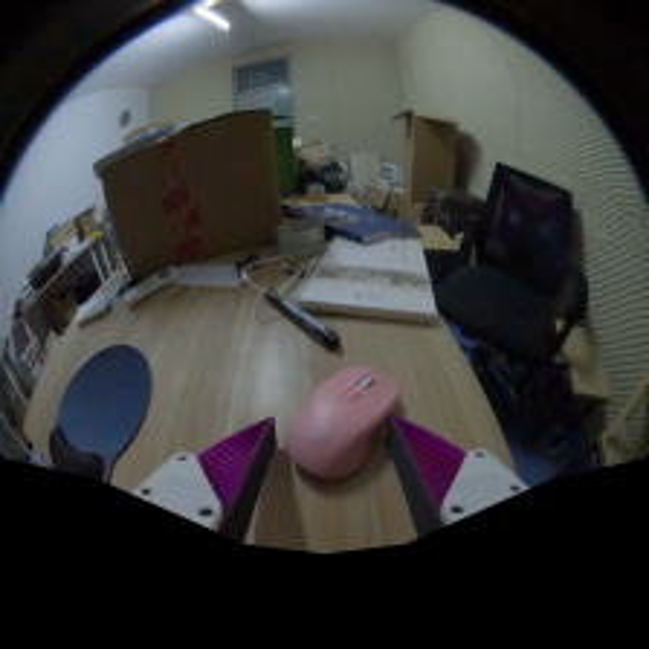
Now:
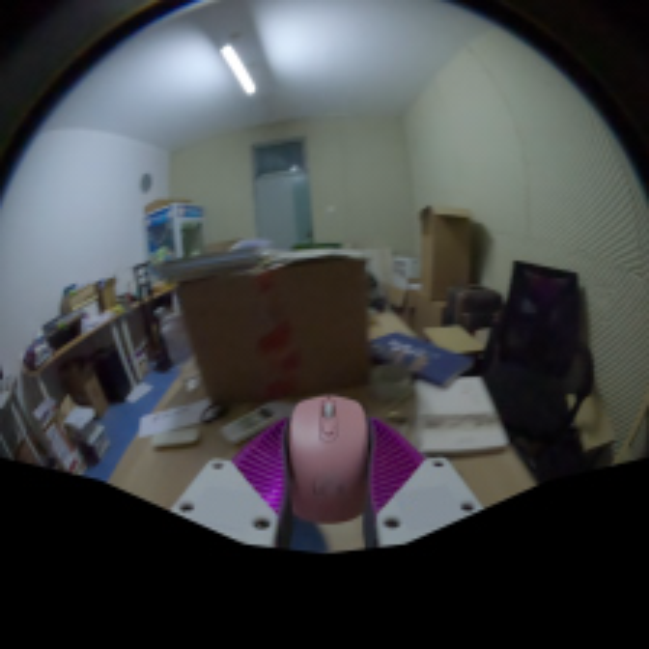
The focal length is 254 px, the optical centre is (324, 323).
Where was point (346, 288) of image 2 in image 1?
[244, 137]
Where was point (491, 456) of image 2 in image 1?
[410, 328]
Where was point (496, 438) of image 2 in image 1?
[420, 305]
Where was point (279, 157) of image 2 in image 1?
[262, 74]
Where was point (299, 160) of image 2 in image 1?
[284, 76]
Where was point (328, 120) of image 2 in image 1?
[315, 41]
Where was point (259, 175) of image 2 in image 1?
[239, 91]
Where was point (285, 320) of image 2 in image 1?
[183, 176]
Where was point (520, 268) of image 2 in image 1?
[501, 170]
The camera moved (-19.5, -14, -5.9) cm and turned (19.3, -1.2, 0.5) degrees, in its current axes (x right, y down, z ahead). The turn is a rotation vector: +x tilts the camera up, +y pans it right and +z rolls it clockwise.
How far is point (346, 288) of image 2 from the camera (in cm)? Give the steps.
Same point in image 1: (244, 137)
Lens distortion: too large to triangulate
Depth ≈ 53.1 cm
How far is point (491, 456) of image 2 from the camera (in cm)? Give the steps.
Same point in image 1: (410, 328)
Lens distortion: too large to triangulate
Depth ≈ 33.6 cm
